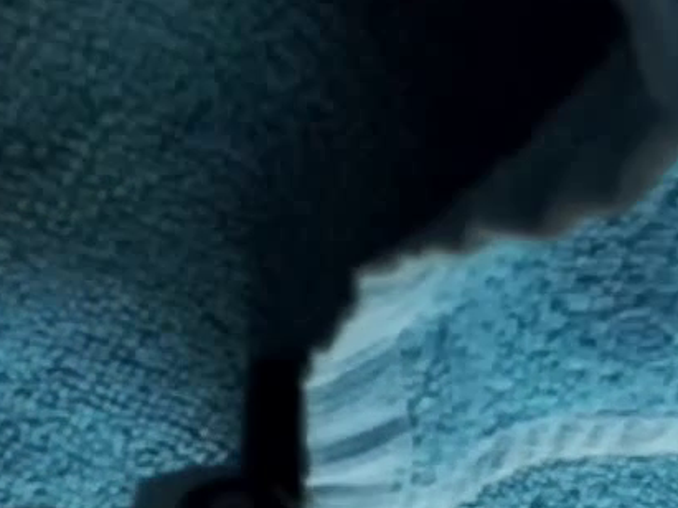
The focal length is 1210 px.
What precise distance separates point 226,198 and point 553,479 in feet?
0.24

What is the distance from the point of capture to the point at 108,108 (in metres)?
0.15

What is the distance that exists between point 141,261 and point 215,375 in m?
0.02

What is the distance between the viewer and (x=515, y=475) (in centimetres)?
18.7

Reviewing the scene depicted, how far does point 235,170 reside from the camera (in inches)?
6.16

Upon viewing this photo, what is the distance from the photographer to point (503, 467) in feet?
0.60

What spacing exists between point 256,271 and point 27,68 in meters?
0.04

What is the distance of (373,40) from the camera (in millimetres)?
154

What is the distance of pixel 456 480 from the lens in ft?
0.59

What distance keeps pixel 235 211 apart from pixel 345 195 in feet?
0.05

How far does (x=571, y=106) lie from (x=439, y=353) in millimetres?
39

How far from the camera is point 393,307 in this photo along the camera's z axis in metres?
0.16

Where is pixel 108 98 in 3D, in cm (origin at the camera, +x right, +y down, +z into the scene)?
(-2.8, -1.9, 14.8)

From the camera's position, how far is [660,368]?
17.7 centimetres

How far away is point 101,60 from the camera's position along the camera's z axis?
0.15 m

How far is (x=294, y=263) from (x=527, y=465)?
52 mm

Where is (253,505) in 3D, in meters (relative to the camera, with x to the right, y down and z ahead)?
(-0.009, 0.025, 0.121)

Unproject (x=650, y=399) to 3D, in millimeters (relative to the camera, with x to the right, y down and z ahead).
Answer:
(46, 22, 179)
